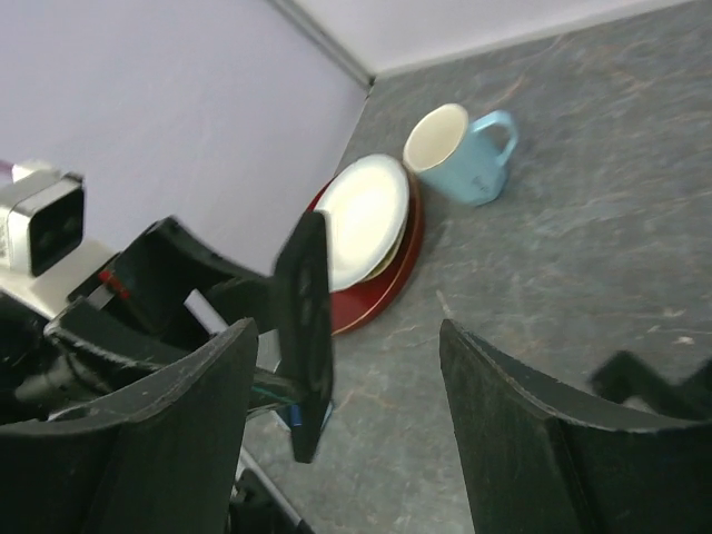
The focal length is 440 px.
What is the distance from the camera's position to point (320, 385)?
0.243 m

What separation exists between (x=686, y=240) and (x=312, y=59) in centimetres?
70.3

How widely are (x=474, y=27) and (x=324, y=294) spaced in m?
0.594

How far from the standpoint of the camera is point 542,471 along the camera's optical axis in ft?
0.228

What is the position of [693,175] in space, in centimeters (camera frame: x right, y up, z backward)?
(30.2, 8.2, -38.3)

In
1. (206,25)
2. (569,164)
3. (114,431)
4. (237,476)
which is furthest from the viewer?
(206,25)

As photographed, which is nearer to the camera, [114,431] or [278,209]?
[114,431]

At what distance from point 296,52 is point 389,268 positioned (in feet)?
1.603

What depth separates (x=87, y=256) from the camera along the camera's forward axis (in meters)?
0.256

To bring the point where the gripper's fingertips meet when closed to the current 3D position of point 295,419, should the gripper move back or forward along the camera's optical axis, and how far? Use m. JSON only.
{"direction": "forward", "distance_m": 0.095}

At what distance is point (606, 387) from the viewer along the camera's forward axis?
199 mm

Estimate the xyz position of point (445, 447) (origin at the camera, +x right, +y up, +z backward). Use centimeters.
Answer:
(9.5, -18.7, -45.1)

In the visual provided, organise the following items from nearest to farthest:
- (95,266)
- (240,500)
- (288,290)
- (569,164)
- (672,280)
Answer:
1. (288,290)
2. (95,266)
3. (672,280)
4. (569,164)
5. (240,500)

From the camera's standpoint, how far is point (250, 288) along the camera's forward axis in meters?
0.289

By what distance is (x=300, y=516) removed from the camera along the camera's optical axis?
1.821ft

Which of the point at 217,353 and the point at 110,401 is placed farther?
the point at 217,353

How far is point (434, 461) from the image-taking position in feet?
1.490

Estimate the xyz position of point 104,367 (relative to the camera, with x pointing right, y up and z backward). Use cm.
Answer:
(-12.2, -4.9, -21.1)

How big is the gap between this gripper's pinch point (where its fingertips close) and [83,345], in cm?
13.5

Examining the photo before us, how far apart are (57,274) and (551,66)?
576 mm

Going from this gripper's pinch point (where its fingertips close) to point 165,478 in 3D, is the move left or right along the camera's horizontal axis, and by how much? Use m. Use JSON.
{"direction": "left", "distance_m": 0.031}

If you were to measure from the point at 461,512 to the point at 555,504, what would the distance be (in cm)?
40.6

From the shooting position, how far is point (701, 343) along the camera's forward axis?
0.333 m

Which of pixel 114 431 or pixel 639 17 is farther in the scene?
pixel 639 17

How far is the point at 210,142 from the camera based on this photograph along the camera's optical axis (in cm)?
75.1

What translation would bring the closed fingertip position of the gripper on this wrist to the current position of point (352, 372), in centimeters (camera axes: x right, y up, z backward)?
(-0.1, -12.0, -44.1)

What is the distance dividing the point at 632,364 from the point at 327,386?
0.154 metres
